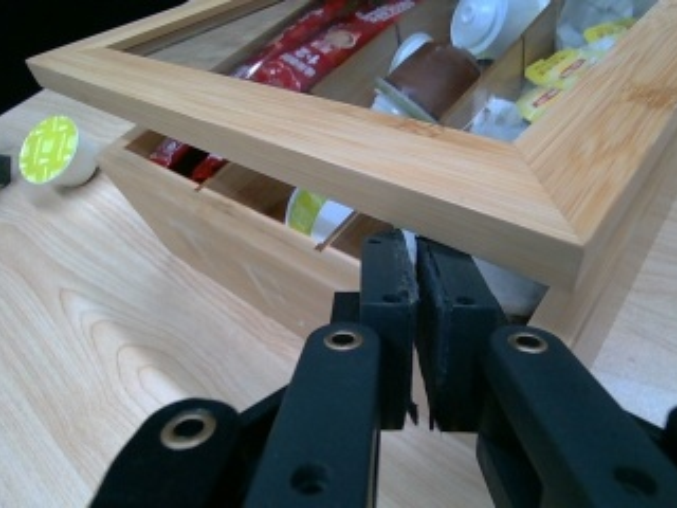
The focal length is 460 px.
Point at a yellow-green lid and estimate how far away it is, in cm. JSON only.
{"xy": [53, 138], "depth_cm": 34.0}
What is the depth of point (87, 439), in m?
0.208
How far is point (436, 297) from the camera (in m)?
0.080
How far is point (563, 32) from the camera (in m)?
0.229
